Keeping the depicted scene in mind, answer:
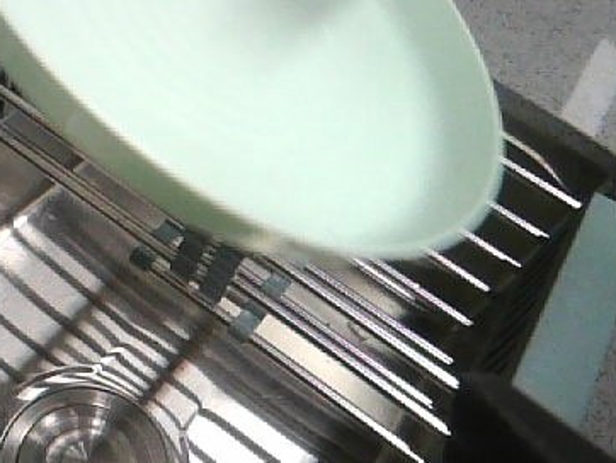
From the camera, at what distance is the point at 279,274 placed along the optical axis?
0.512m

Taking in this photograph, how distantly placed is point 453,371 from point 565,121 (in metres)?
0.188

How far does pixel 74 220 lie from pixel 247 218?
436 millimetres

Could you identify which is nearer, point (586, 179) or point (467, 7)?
point (586, 179)

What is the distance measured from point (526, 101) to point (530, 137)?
0.079 feet

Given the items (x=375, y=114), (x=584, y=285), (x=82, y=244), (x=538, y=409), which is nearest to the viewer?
(x=538, y=409)

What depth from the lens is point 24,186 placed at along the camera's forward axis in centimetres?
56.4

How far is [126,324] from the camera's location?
0.595 m

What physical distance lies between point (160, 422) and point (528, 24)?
39.3 centimetres

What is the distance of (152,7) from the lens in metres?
0.264

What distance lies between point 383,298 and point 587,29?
0.255 m

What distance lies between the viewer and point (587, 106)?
59.9 centimetres

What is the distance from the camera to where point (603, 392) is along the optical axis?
44.6 cm

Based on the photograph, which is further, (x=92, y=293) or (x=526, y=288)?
(x=92, y=293)

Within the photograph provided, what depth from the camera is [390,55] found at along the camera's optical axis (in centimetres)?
33.3

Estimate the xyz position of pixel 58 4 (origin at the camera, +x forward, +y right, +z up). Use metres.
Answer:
(0.233, -0.071, 0.065)

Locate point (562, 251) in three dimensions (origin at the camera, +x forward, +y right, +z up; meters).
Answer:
(0.510, 0.145, -0.011)

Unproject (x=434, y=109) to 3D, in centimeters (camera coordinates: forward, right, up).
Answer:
(32.8, 4.7, 4.6)

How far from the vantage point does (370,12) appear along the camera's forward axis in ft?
1.110

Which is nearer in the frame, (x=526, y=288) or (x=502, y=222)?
(x=526, y=288)

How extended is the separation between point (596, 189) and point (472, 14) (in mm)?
154

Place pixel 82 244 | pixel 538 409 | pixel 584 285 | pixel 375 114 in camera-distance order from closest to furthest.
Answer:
pixel 538 409 → pixel 375 114 → pixel 584 285 → pixel 82 244

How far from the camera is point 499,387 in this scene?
117 millimetres
